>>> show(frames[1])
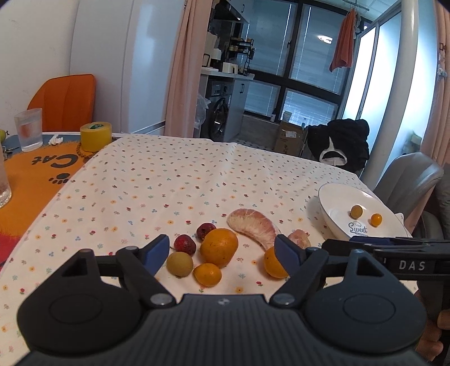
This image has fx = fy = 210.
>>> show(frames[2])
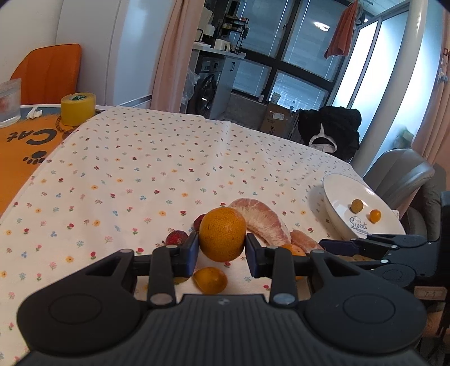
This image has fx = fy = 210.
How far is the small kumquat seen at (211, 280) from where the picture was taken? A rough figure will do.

0.16m

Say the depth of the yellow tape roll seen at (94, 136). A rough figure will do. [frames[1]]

0.39m

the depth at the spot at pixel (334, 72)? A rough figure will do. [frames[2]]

2.11m

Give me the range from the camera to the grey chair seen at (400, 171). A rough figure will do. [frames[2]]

0.88m

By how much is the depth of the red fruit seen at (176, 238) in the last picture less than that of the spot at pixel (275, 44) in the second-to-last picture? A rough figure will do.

2.10m

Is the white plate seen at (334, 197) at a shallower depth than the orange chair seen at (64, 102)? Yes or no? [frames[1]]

yes

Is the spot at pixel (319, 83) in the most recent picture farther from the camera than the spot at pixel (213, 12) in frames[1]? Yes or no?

yes

